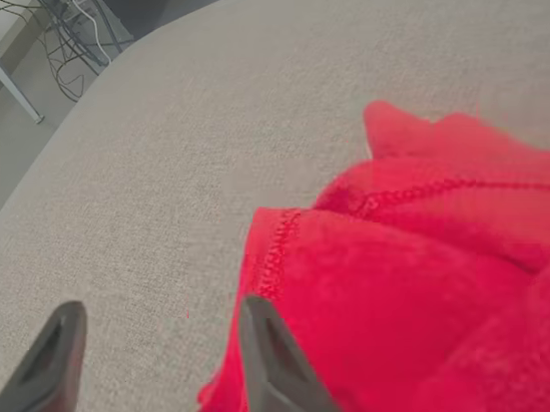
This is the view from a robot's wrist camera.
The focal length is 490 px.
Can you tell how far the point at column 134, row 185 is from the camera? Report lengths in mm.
307 millimeters
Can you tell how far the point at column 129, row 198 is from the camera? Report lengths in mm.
300 millimeters
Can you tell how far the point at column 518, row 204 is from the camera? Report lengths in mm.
119 millimeters
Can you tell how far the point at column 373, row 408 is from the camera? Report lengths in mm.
110 millimeters
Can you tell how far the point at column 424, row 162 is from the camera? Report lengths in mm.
136 millimeters
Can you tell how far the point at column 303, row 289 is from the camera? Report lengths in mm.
129 millimeters
